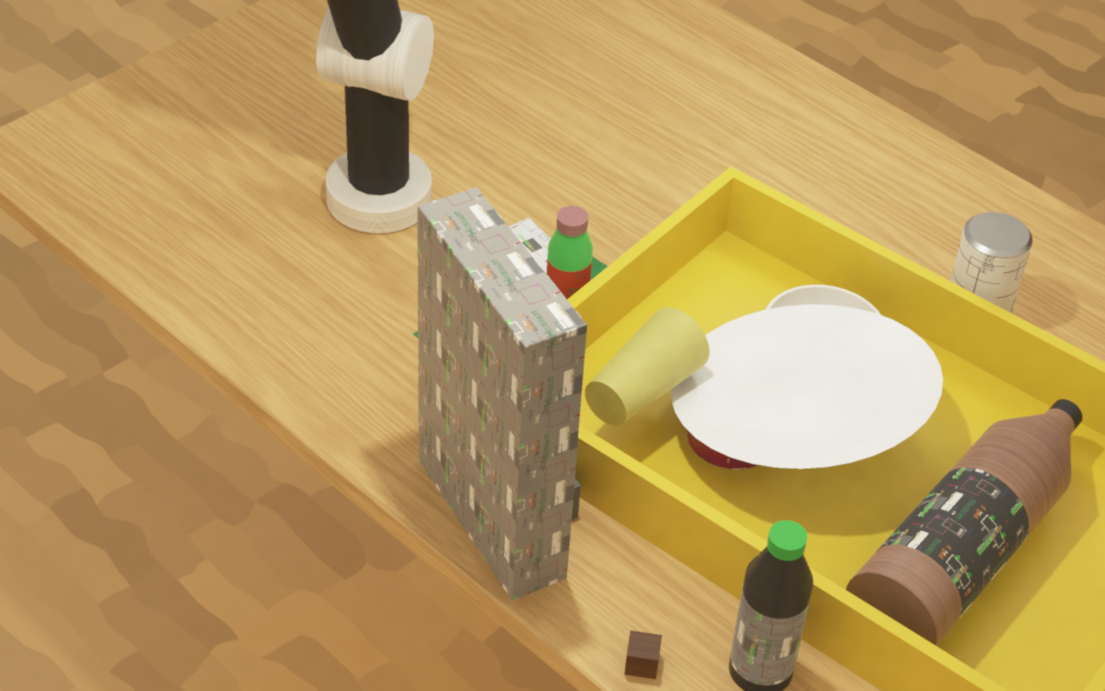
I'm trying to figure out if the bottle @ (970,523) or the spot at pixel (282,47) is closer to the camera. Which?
the bottle @ (970,523)

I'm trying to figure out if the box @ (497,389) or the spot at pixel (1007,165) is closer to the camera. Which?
the box @ (497,389)

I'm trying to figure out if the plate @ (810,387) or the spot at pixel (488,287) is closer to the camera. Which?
the spot at pixel (488,287)

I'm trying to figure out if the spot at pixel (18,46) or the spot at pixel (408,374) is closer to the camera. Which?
the spot at pixel (408,374)

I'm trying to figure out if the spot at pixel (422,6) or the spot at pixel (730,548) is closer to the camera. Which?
the spot at pixel (730,548)

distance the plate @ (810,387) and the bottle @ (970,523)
roughly 0.22 meters

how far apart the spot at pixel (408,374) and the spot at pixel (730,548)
roughly 0.38 meters

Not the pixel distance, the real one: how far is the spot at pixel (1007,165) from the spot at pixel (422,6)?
roughly 1.24 meters

